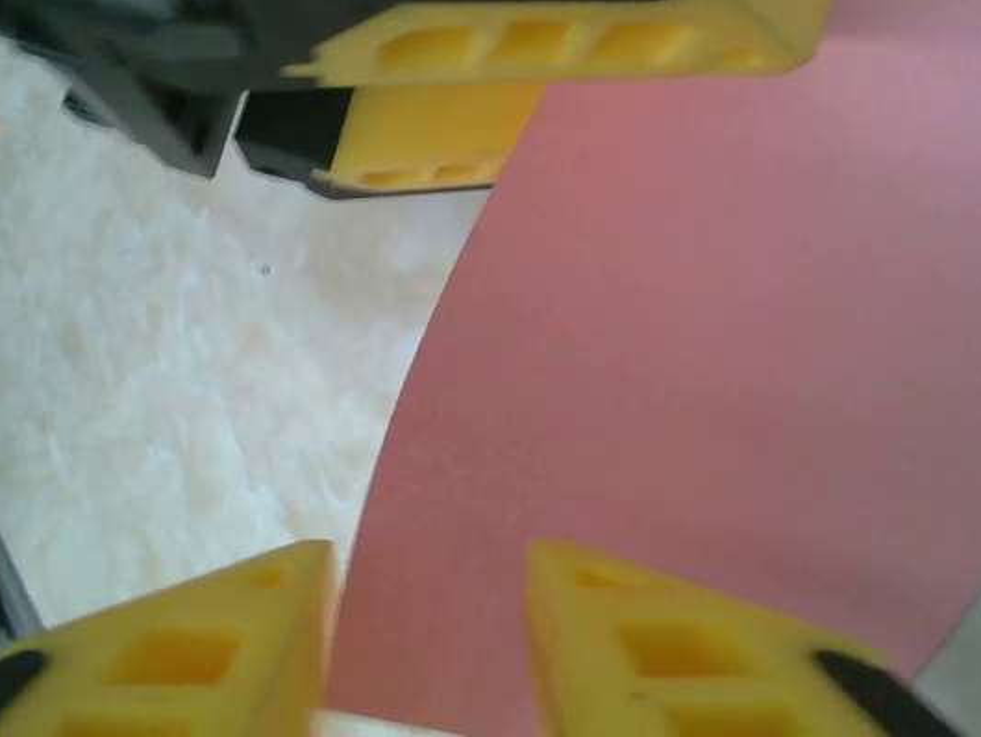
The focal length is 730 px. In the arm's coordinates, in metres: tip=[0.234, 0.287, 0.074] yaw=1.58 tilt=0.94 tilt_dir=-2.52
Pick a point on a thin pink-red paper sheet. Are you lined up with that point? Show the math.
Thin pink-red paper sheet: pixel (720, 349)
Going straight down, the gripper lands at: (635, 550)
Offset right in the image ≈ 0.021 m
Offset up in the image ≈ 0.037 m
Image right, in the arm's axes = (cos(yaw), sin(yaw)) = (cos(1.58), sin(1.58)) = (-0.009, 1.000)
Image up, in the arm's axes = (-sin(yaw), cos(yaw)) = (-1.000, -0.009)
Move = offset right × image right + offset up × image up = 0.021 × (-0.009, 1.000) + 0.037 × (-1.000, -0.009) = (-0.037, 0.021) m
Target = tip + move = (0.234, 0.287) + (-0.037, 0.021) = (0.197, 0.308) m
Distance to move = √((-0.037)² + 0.021²) = 0.043 m
Lined up (within 0.02 m)? 0.043 ≥ 0.02, so no
